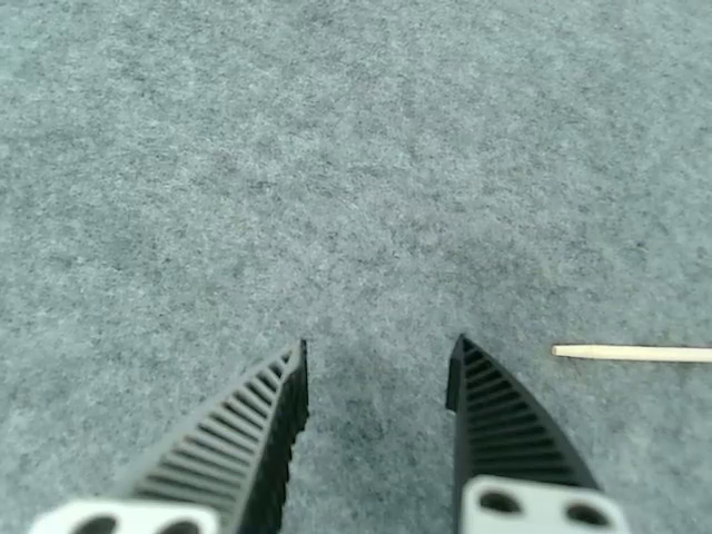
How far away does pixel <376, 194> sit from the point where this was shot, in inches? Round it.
Around 7 in.
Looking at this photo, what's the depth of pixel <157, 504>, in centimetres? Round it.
Maybe 7 cm.
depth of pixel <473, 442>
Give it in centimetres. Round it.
Roughly 9 cm from the viewpoint.
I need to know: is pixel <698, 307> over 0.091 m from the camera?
yes
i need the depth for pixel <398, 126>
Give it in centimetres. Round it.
Depth: 20 cm.
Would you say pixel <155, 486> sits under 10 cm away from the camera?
yes
